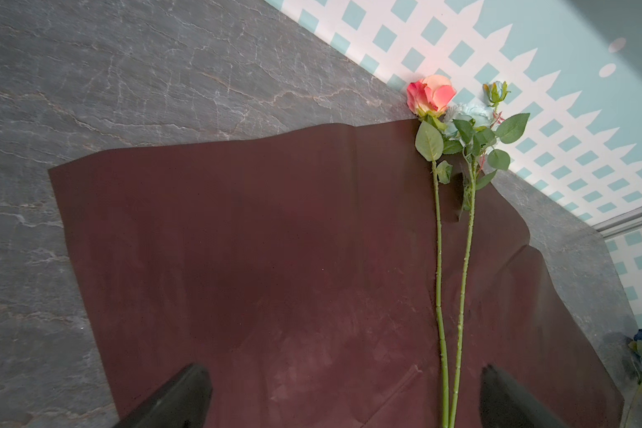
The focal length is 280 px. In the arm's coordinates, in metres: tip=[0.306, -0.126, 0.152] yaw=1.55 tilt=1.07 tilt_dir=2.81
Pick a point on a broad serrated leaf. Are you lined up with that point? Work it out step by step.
Broad serrated leaf: pixel (427, 139)
Spot straight below the gripper: (244, 389)
Offset right in the image ≈ 0.218 m
Offset up in the image ≈ 0.311 m
Image right, in the arm's axes = (cos(yaw), sin(yaw)) = (cos(1.55), sin(1.55)) = (0.021, 1.000)
Image up, in the arm's axes = (-sin(yaw), cos(yaw)) = (-1.000, 0.021)
Move = offset right · image right + offset up · image up = 0.218 · (0.021, 1.000) + 0.311 · (-1.000, 0.021) = (-0.306, 0.225) m
Target = tip + move = (0.306, -0.126) + (-0.306, 0.225) = (0.000, 0.099) m
Distance to move = √((-0.306)² + 0.225²) = 0.380 m
Lined up (within 0.02 m)? 0.380 ≥ 0.02, so no
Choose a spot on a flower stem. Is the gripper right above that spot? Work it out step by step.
Flower stem: pixel (438, 281)
Spot straight below the gripper: (244, 389)
Offset right in the image ≈ 0.212 m
Offset up in the image ≈ 0.106 m
Image right, in the arm's axes = (cos(yaw), sin(yaw)) = (cos(1.55), sin(1.55)) = (0.021, 1.000)
Image up, in the arm's axes = (-sin(yaw), cos(yaw)) = (-1.000, 0.021)
Move = offset right · image right + offset up · image up = 0.212 · (0.021, 1.000) + 0.106 · (-1.000, 0.021) = (-0.102, 0.214) m
Target = tip + move = (0.306, -0.126) + (-0.102, 0.214) = (0.204, 0.088) m
Distance to move = √((-0.102)² + 0.214²) = 0.237 m
Lined up (within 0.02 m)? 0.237 ≥ 0.02, so no
